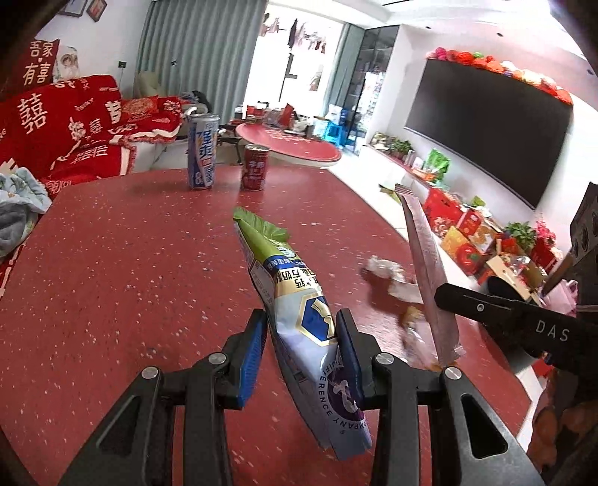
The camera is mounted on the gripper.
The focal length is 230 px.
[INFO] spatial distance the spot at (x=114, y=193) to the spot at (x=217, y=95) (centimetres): 324.4
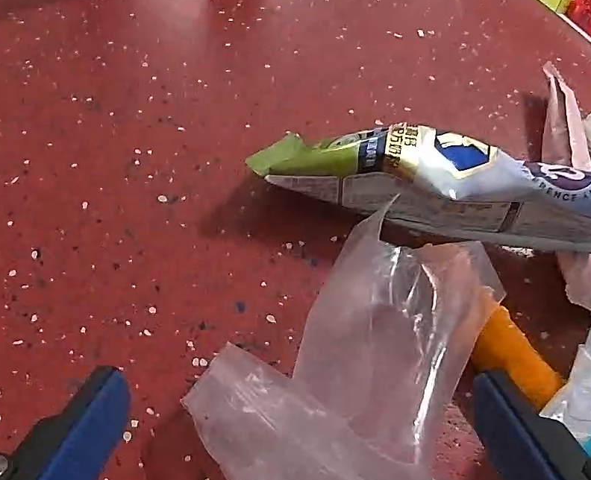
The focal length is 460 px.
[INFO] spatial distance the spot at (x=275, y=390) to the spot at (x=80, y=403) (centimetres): 6.3
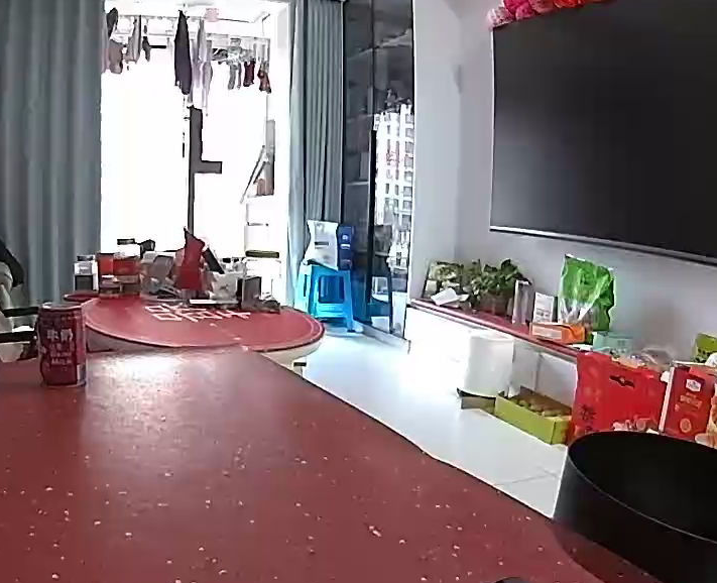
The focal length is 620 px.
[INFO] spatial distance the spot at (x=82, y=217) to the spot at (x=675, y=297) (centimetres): 318.2
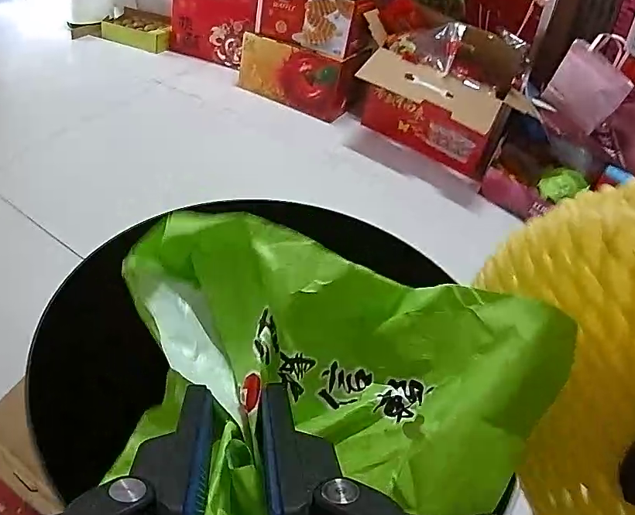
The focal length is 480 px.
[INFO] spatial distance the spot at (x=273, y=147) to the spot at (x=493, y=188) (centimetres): 66.3
